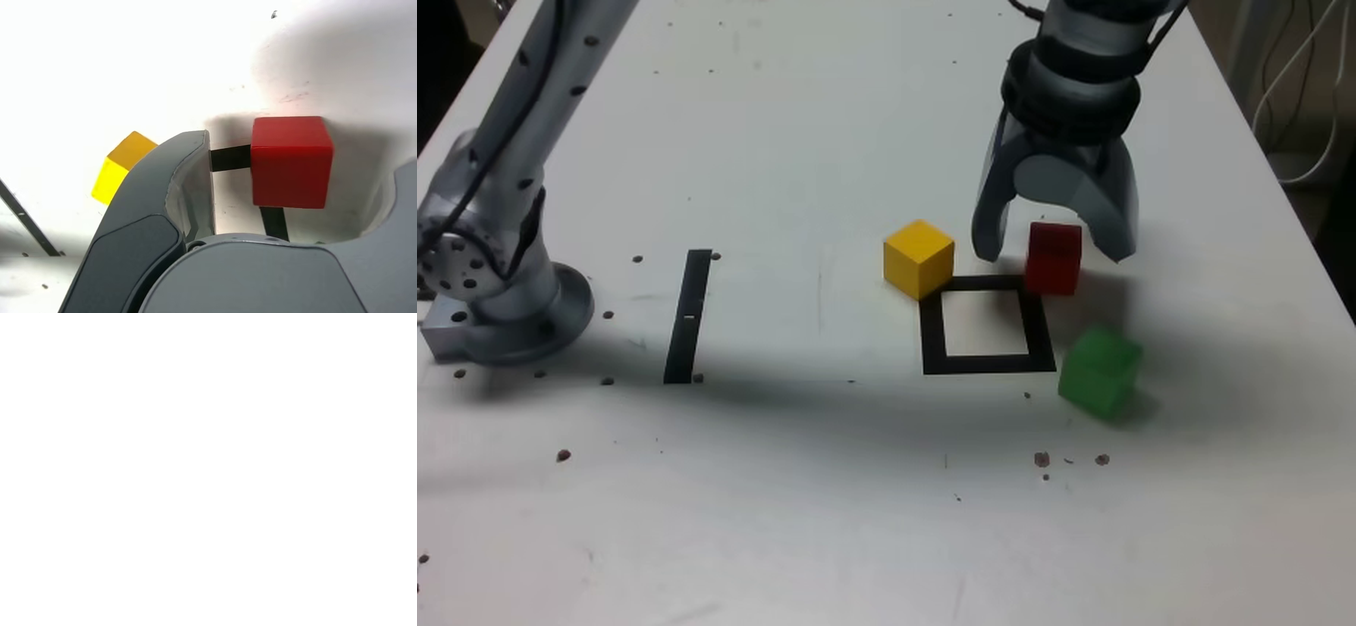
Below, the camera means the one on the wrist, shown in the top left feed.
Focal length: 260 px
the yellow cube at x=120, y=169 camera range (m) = 0.159
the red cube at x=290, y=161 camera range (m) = 0.126
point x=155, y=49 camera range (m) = 0.156
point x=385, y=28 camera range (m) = 0.125
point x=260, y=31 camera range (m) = 0.139
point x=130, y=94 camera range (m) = 0.176
